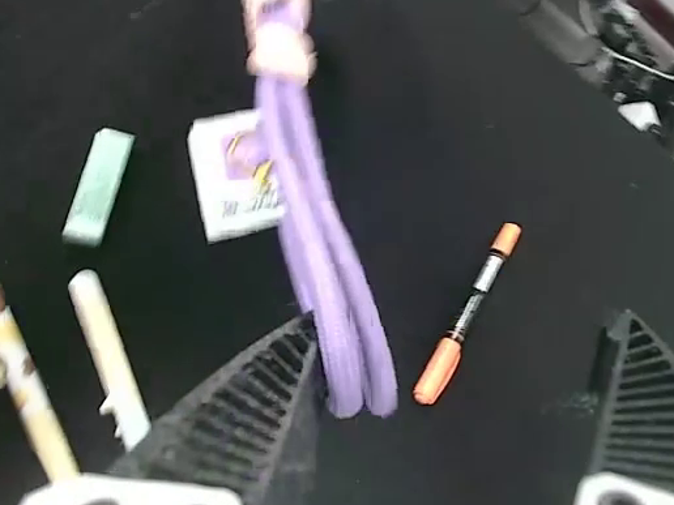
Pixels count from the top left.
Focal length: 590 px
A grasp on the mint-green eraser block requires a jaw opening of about 0.020 m.
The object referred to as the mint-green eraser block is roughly 0.063 m long.
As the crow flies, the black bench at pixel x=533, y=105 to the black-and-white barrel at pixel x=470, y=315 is 0.174 m.
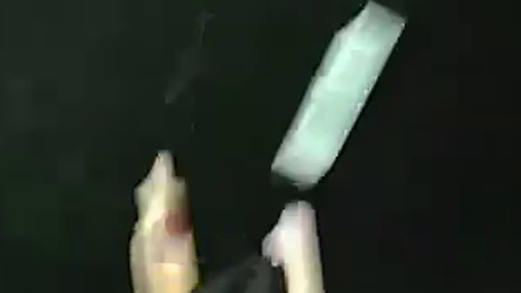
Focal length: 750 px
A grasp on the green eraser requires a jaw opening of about 0.021 m.
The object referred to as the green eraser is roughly 0.071 m long.
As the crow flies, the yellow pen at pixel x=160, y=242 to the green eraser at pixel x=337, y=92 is 0.077 m.
